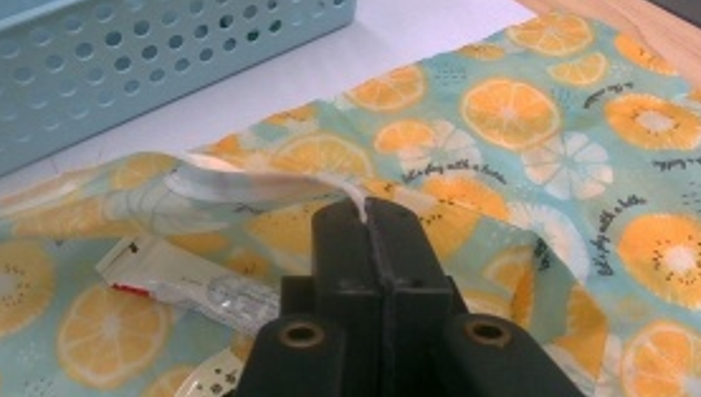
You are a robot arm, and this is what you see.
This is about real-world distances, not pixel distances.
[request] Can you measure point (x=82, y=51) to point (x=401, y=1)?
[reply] 20.8 centimeters
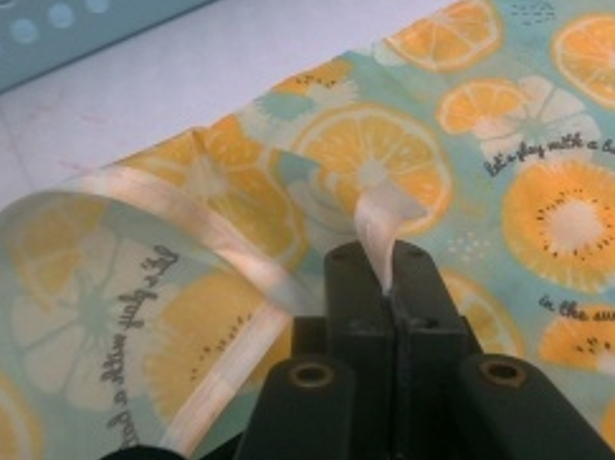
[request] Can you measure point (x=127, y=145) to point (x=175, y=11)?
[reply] 6.7 centimeters
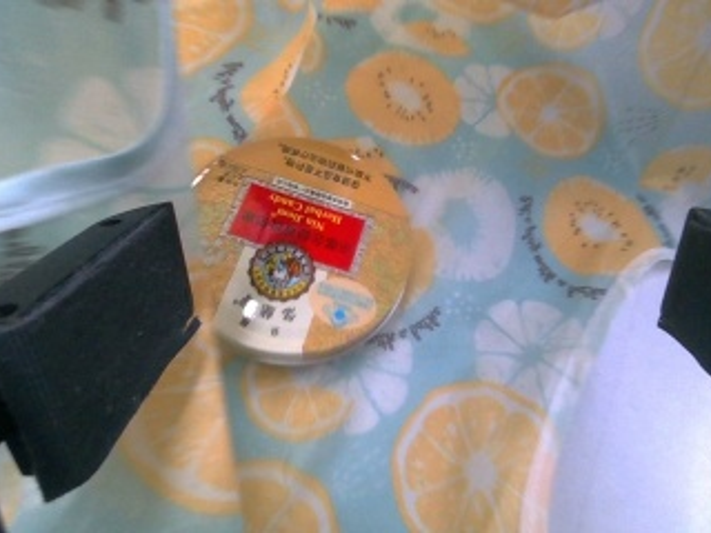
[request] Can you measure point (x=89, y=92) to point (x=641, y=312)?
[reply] 21.6 centimeters
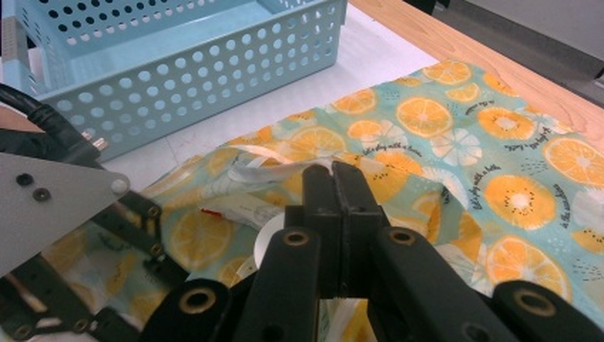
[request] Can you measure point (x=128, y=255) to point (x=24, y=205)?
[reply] 12.4 centimeters
